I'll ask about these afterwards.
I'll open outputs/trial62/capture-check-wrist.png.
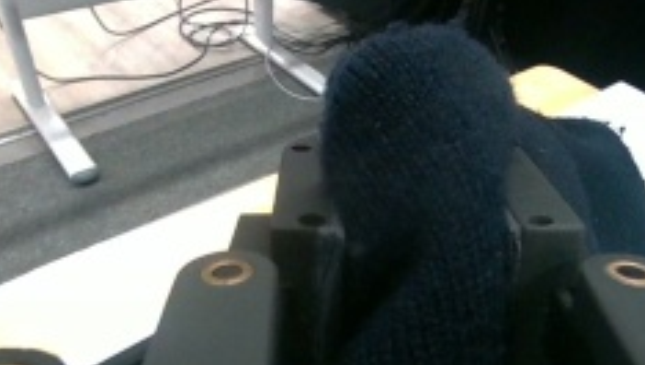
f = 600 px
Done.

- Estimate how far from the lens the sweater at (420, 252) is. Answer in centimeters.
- 8.5 cm
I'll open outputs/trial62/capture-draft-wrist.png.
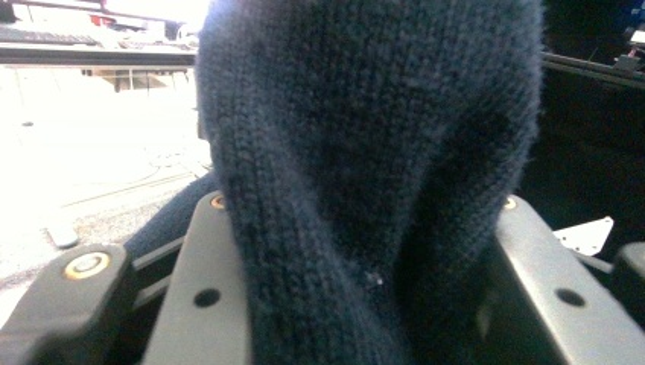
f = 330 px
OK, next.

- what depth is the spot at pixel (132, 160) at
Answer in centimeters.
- 202.7 cm
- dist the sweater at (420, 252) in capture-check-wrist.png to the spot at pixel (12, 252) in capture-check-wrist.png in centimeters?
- 139.6 cm
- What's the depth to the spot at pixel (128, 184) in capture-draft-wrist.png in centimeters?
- 177.8 cm
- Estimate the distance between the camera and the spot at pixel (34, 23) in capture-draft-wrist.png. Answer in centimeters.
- 132.0 cm
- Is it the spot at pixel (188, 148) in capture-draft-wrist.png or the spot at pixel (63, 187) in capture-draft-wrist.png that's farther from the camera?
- the spot at pixel (188, 148) in capture-draft-wrist.png
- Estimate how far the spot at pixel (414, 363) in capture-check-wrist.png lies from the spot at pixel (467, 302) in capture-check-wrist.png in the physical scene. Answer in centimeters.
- 1.1 cm
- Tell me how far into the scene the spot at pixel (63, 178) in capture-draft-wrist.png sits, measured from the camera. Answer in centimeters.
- 170.8 cm
